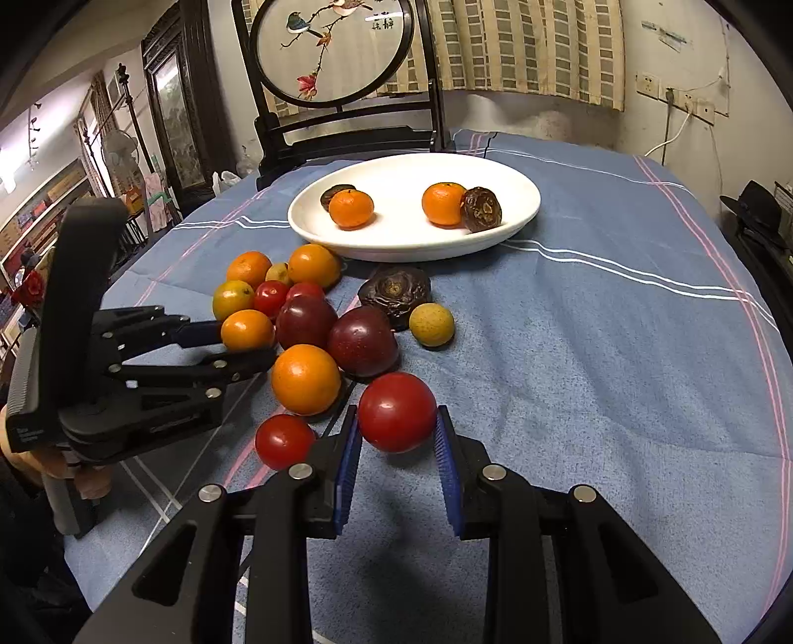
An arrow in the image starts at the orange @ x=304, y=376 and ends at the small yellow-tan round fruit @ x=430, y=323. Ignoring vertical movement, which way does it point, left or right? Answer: Right
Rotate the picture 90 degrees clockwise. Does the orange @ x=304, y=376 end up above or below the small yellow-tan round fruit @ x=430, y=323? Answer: Above
